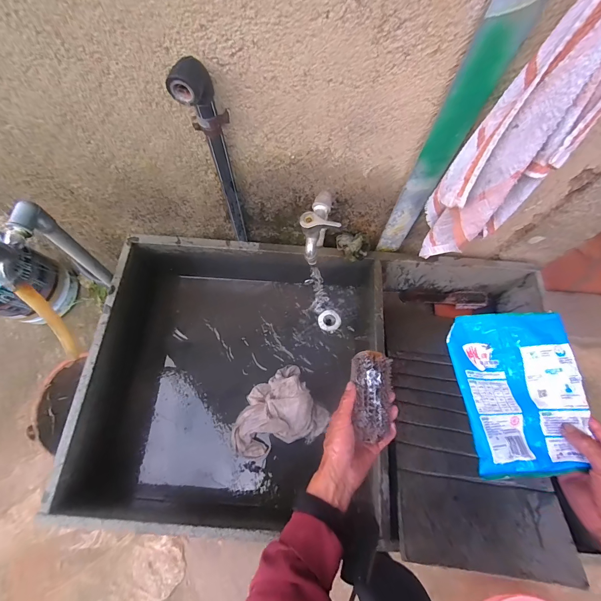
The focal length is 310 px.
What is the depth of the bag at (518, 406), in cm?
43.0
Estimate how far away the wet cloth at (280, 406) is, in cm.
69.0
